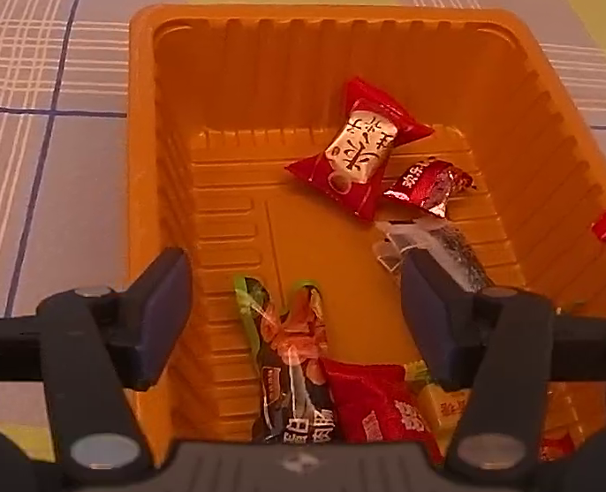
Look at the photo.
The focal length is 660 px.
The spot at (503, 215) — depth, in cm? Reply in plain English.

The z-distance from the camera to the spot at (503, 215) is 34.1cm.

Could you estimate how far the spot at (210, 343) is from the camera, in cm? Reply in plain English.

Seen from the camera, the spot at (210, 343) lies at a depth of 28.5cm.

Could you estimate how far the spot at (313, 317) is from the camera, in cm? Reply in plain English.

The depth of the spot at (313, 317) is 28.1cm.

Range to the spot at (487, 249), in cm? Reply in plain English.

The distance between the lens and the spot at (487, 249) is 33.2cm.

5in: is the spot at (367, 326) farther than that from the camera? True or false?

true

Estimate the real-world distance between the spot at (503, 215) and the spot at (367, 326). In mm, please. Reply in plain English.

The 3D distance between the spot at (503, 215) and the spot at (367, 326) comes to 101mm.

